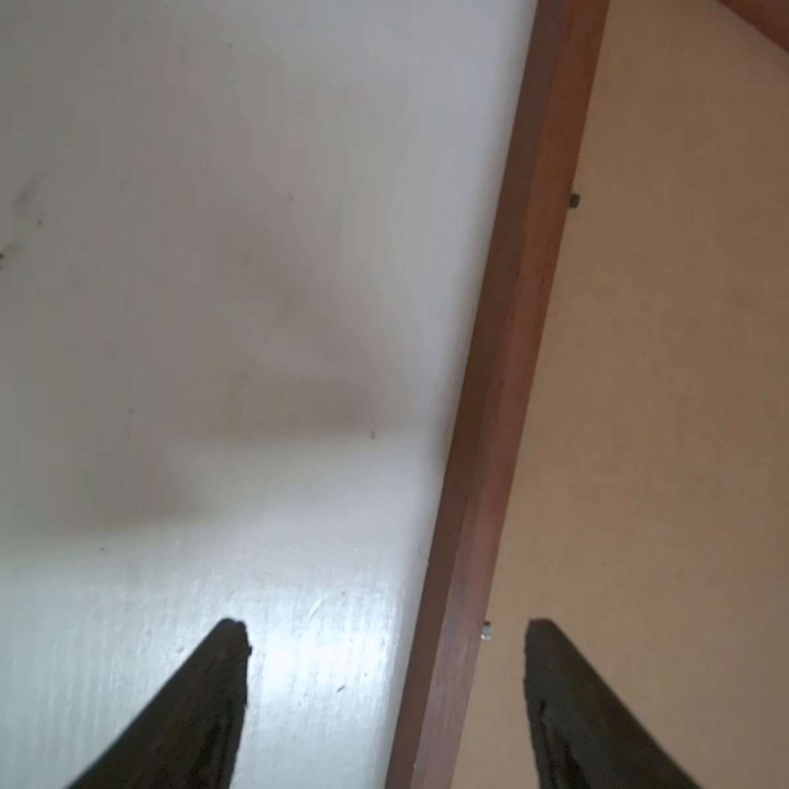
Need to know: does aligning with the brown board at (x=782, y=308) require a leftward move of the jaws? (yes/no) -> no
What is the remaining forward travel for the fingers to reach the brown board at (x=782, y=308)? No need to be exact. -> 5 inches
